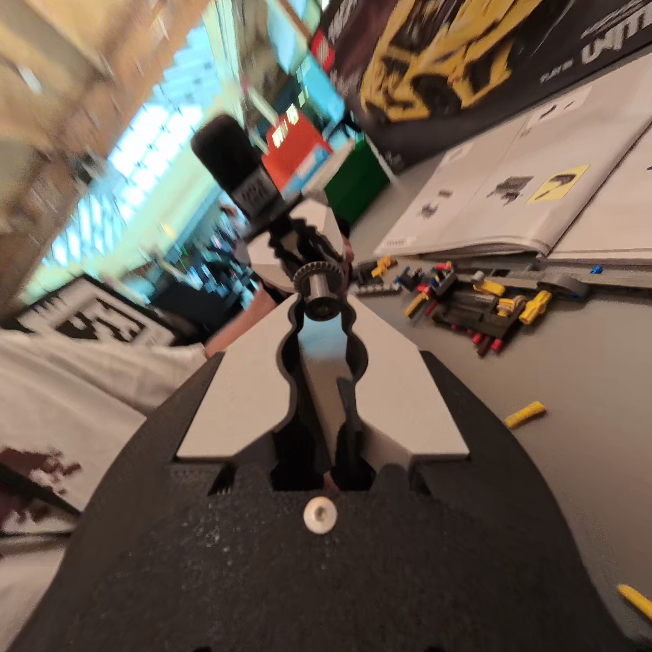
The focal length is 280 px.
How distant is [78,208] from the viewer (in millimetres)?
4432

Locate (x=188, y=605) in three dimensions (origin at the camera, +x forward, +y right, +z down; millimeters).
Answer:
(40, -20, 40)

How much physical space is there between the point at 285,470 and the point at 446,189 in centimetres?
39.1

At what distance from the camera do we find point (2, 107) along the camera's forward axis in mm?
2999

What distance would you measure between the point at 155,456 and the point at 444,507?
0.062 meters

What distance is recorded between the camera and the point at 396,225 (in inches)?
17.00

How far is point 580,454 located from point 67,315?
0.923 meters

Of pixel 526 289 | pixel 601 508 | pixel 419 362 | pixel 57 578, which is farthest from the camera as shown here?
pixel 526 289

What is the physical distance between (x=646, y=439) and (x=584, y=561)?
5.7 centimetres

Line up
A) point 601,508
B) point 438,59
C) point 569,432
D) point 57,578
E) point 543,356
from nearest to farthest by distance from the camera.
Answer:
point 57,578 → point 601,508 → point 569,432 → point 543,356 → point 438,59

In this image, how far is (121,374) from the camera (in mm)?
416

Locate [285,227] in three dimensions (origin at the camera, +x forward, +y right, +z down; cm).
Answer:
(25.6, -3.8, -9.2)

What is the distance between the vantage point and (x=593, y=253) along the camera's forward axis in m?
0.175

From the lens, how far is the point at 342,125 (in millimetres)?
3219

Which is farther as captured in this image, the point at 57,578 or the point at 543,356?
the point at 543,356

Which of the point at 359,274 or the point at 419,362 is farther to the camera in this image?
the point at 359,274

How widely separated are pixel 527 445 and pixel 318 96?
623.4 centimetres

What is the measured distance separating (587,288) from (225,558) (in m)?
0.218

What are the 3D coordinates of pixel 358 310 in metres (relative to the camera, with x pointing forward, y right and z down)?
(0.117, 0.014, -0.007)

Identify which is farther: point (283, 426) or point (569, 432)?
point (569, 432)

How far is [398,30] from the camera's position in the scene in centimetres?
35.7

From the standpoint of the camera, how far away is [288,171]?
1362 millimetres

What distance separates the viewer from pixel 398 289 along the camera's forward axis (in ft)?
1.043
